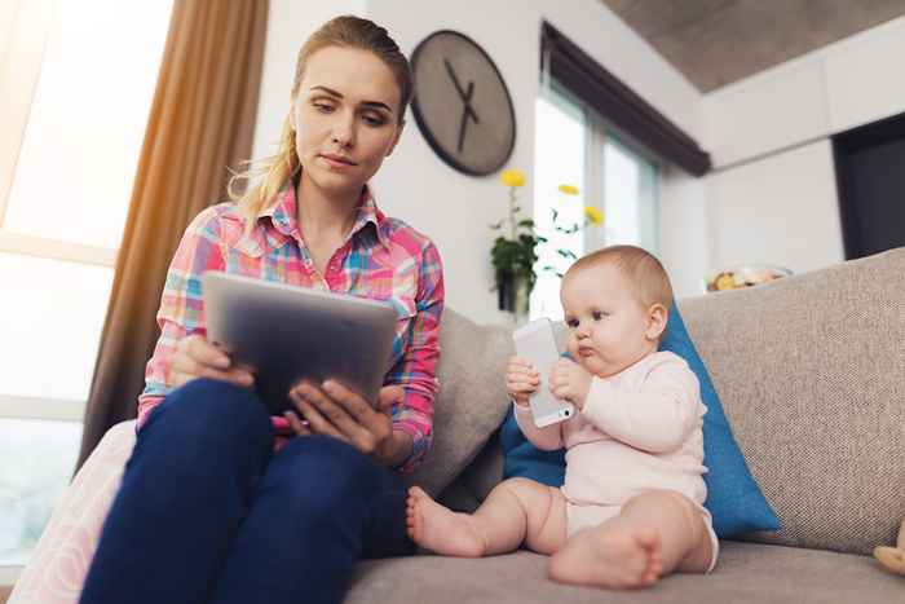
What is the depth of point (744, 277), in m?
2.084
